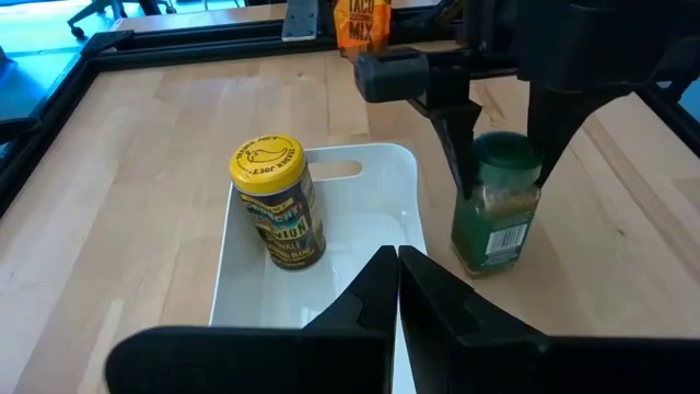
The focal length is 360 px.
i wonder if the yellow-lidded jar near (268, 165) is wider than 0.88in
Yes or no?
=> Yes
4in of clearance, enough for the green jar near (492, 220)? Yes or no?
=> Yes
From the camera, how far is the green jar near (492, 220)? (Unit: inches) Digits only.
=> 9
Tell me how far it is between the green lid near (509, 159) and the tray near (270, 297). (Unit: inches) Digits only.
=> 8
Find the real distance, not the image one, between the green jar near (492, 220) and the yellow-lidded jar near (268, 165). (Unit: inches) Digits only.
=> 6
